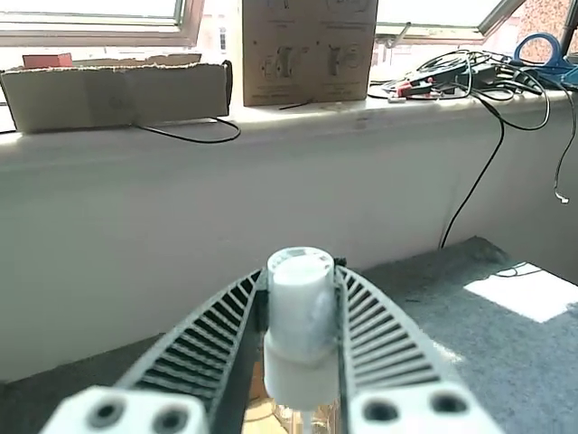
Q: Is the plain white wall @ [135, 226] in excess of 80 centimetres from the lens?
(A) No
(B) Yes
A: A
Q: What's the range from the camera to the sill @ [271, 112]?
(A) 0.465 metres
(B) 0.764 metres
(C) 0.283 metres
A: A
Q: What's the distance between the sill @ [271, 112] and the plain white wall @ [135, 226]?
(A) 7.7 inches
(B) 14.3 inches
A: A
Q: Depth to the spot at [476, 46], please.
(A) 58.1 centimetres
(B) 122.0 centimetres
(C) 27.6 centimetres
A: B
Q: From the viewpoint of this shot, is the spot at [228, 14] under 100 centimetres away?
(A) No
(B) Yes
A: B
